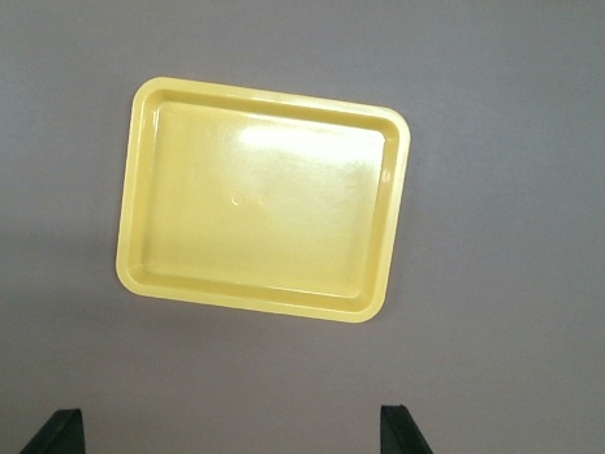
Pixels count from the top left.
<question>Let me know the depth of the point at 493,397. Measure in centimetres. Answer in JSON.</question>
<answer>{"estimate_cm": 67.5}</answer>
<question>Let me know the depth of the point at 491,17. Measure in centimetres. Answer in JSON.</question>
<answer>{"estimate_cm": 62.7}</answer>
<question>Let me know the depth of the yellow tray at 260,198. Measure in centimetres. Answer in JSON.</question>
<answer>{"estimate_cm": 63.0}</answer>
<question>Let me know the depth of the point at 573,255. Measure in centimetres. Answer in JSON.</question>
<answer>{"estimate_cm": 66.3}</answer>
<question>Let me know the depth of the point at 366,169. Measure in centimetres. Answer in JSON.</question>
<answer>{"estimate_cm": 63.5}</answer>
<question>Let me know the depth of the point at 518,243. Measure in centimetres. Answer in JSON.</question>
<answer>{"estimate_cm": 65.7}</answer>
